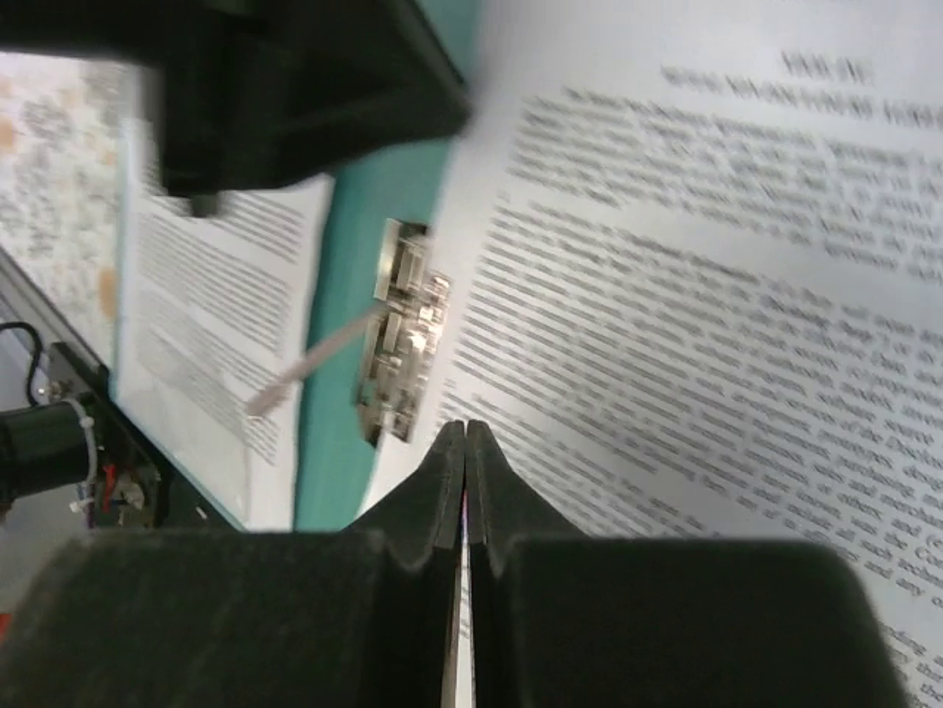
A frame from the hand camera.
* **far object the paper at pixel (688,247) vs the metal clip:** The metal clip.
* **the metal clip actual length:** 85 mm.
